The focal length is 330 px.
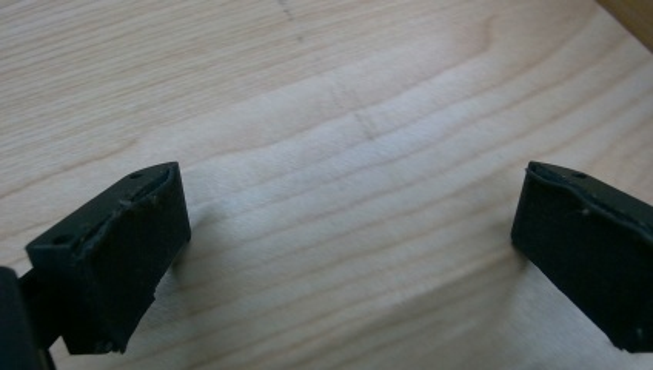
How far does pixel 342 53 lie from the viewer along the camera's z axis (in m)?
0.12

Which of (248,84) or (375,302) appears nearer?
(375,302)

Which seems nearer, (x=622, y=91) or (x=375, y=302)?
(x=375, y=302)

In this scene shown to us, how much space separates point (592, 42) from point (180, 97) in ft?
0.49

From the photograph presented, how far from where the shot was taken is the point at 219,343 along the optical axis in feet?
0.27

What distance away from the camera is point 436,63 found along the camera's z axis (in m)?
0.12

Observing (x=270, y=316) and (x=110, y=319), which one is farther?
(x=270, y=316)

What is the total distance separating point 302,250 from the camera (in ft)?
0.30

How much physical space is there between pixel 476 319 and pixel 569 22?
11.8cm

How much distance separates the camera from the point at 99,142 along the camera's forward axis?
10.2cm

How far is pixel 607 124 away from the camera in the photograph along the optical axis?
0.355ft

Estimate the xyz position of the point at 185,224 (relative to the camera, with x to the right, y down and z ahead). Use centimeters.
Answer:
(-3.5, 1.0, 8.3)

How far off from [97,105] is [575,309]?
0.498 ft

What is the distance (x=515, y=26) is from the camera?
0.12 metres

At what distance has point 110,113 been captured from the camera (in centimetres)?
10.6

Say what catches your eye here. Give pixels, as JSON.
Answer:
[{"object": "box", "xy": [633, 13]}]

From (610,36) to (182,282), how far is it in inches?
6.65

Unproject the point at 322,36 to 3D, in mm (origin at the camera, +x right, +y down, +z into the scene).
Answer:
(-1, -54, 121)
